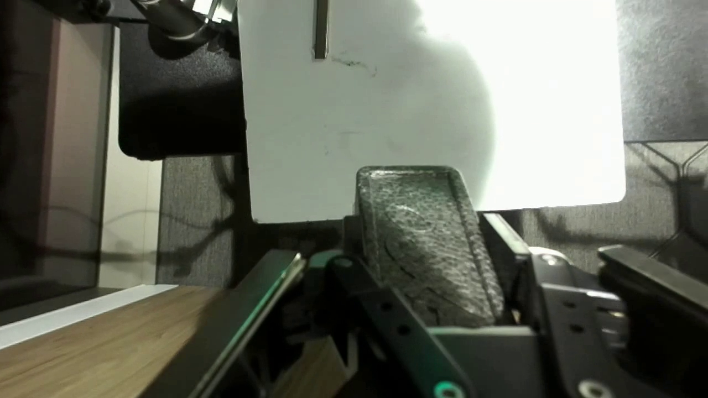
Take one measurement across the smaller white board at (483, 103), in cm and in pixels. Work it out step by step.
Real size ≈ 30.4 cm
Endpoints: (245, 112), (619, 98)
Size in the image = √((619 − 245)² + (112 − 98)²) = 374 px
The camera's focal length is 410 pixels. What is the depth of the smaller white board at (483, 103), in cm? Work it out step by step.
Distance = focal length × real size / size in the image = 410 × 30.4 / 374 = 33.3 cm
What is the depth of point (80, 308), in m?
1.133
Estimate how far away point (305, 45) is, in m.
0.348
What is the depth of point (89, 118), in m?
1.449
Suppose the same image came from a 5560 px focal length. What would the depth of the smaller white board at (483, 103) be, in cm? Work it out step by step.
Distance = focal length × real size / size in the image = 5560 × 30.4 / 374 = 451.9 cm
